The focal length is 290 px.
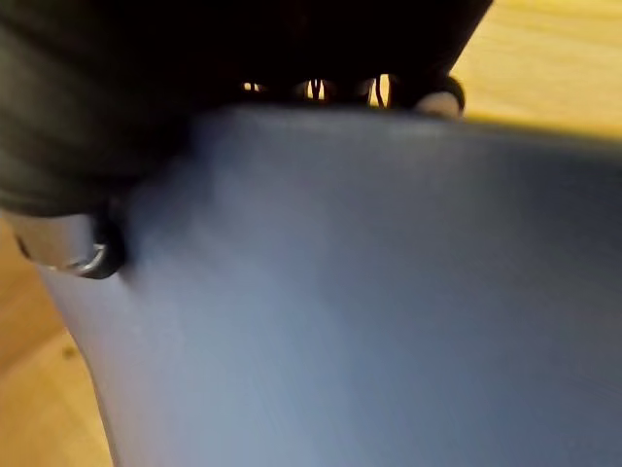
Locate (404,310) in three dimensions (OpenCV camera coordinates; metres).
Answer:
(0.022, 0.014, 0.064)

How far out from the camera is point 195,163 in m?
0.079

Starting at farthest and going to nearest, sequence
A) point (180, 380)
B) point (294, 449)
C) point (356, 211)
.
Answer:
point (180, 380) → point (294, 449) → point (356, 211)

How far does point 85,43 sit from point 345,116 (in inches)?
1.74

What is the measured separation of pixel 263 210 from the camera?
0.238ft

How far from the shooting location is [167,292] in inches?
3.83

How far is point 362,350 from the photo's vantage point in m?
0.069

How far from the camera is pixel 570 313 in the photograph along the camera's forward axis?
0.043 m

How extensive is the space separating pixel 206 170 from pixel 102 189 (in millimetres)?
24

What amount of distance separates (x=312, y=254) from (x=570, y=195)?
0.151 ft

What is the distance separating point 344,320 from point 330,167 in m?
0.035

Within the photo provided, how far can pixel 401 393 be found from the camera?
6.7 cm

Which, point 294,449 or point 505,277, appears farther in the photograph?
point 294,449

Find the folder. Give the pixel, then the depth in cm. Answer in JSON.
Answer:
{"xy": [369, 293], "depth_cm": 6.6}

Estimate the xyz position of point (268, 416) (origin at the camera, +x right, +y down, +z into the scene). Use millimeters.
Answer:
(-10, 51, 88)

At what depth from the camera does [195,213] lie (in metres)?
0.082

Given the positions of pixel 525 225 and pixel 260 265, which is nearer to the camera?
pixel 525 225

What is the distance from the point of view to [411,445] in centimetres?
6.7
